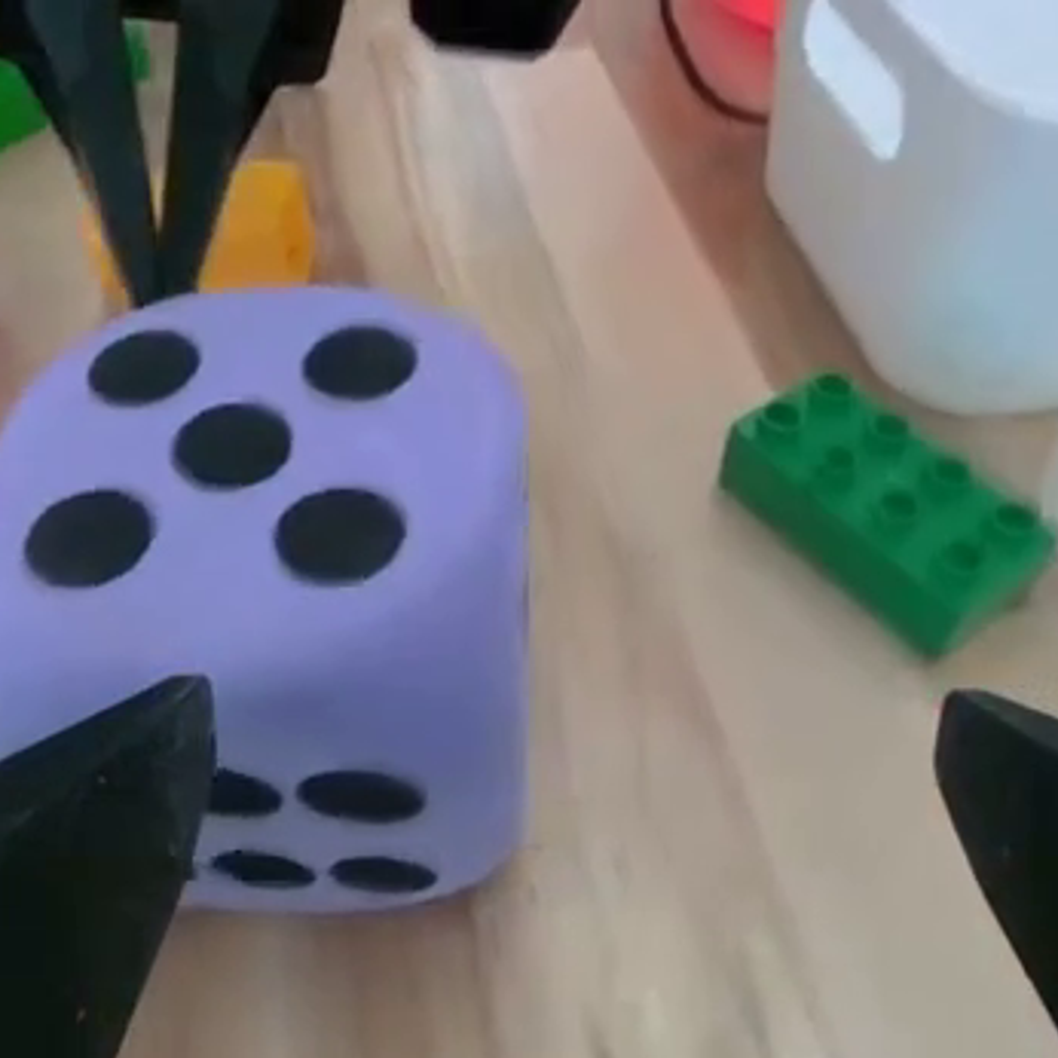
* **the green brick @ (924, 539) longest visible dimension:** 0.064 m
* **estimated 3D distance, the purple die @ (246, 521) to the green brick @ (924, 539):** 0.139 m
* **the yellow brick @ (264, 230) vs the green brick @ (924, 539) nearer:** the green brick
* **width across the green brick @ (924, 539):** 0.035 m
